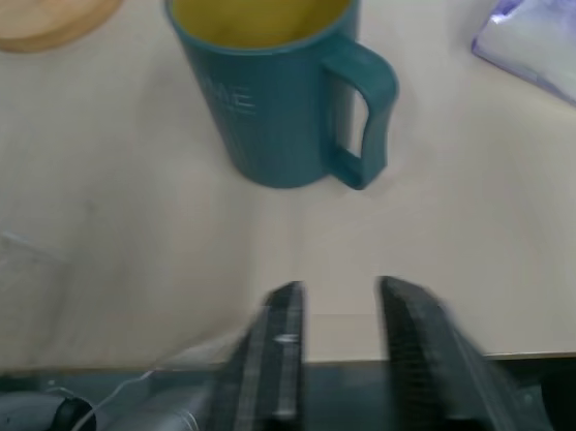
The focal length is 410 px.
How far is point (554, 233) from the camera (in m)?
0.199
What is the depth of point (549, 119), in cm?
22.3
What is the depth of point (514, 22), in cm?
23.2
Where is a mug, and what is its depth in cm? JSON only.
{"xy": [278, 72], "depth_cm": 15.5}
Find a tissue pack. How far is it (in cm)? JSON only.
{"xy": [572, 47], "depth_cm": 22.1}
